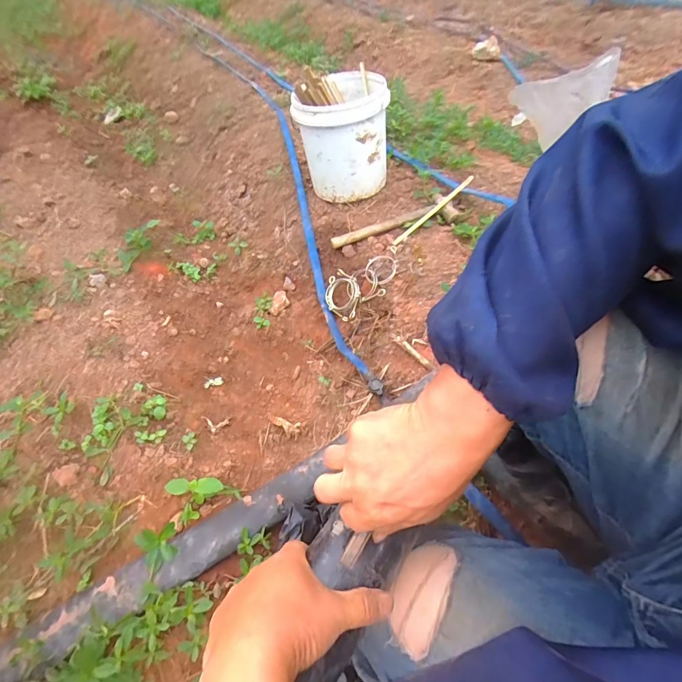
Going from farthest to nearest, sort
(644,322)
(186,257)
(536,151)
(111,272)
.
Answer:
(536,151)
(186,257)
(111,272)
(644,322)

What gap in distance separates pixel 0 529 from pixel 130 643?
1.019 ft

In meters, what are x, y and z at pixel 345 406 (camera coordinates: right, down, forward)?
(0.010, 0.139, 0.818)

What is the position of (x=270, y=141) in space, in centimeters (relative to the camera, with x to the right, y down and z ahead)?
(-26.6, -75.6, 144.8)

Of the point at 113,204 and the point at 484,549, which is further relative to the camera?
the point at 113,204

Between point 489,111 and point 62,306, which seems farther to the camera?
point 489,111

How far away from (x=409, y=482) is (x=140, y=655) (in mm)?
481

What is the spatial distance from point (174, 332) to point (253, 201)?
0.592m

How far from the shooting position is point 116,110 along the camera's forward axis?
1.914 meters

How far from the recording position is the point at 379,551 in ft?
1.077

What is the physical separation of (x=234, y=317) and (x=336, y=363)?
33.2 cm

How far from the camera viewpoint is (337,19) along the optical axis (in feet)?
7.482

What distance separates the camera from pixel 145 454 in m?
0.702

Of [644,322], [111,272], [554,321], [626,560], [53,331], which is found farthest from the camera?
[111,272]

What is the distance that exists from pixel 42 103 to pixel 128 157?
0.679m

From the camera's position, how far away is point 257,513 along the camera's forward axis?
2.041ft

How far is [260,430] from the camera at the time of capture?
2.593ft

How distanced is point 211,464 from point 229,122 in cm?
142.4

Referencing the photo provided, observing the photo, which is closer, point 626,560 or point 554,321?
point 554,321

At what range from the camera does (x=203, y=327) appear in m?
0.973

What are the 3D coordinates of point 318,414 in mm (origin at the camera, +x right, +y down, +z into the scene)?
(-47, 157, 812)

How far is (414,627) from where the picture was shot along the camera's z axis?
0.335m

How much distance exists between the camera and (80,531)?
614 mm
